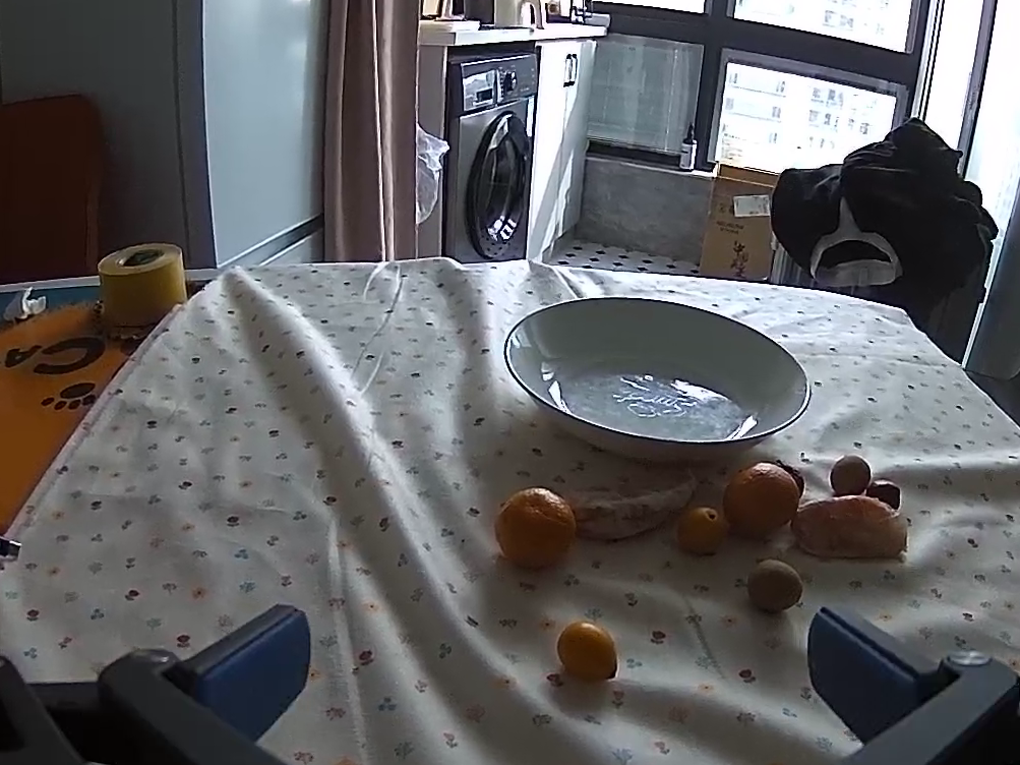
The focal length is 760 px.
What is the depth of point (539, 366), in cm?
51.3
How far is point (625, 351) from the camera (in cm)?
55.7
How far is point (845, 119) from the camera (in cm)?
265.9
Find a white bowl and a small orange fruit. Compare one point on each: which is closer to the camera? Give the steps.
White bowl: at (648, 379), depth ≈ 53.8 cm
Small orange fruit: at (534, 526), depth ≈ 36.0 cm
Comparison: 36.0 < 53.8
Closer: small orange fruit
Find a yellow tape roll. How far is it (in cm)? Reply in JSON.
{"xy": [144, 283], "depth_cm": 56.0}
